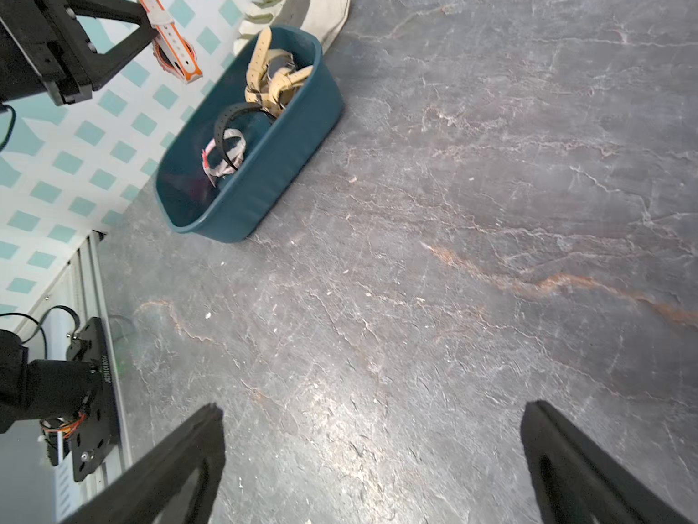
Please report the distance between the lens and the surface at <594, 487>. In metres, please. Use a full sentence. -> In camera coordinates, the surface at <594, 487> has a depth of 0.064 m.
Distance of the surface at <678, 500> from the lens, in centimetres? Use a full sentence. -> Relative to the camera, the surface at <678, 500> sits at a depth of 16.4 cm.
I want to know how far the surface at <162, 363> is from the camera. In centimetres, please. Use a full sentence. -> Measured from the camera, the surface at <162, 363> is 43.5 cm away.
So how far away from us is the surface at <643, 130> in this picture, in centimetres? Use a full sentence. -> From where the picture was taken, the surface at <643, 130> is about 22.6 cm away.
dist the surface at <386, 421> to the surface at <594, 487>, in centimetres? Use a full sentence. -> The Euclidean distance from the surface at <386, 421> to the surface at <594, 487> measures 21.2 cm.
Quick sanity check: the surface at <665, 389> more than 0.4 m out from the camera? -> no
